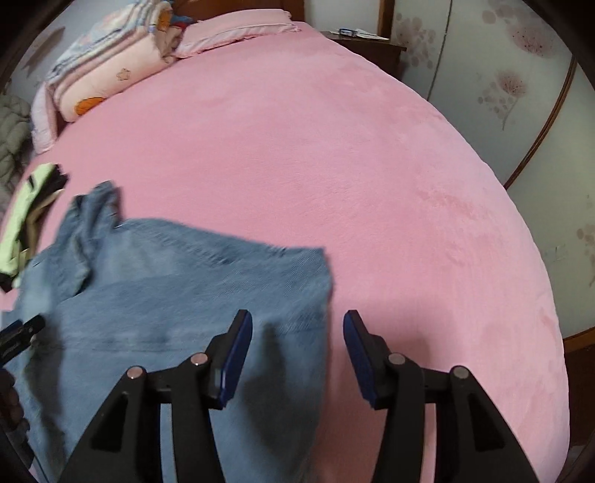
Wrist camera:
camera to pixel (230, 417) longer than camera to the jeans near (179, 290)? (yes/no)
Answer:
no
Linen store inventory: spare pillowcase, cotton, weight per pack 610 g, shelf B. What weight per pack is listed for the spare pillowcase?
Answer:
610 g
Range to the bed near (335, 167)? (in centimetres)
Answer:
It's roughly 23.4 cm from the lens.
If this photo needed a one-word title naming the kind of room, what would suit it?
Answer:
Bedroom
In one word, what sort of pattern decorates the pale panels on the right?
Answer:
Floral
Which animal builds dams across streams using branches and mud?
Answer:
The beaver
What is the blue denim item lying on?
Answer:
The denim item is lying on a pink bed.
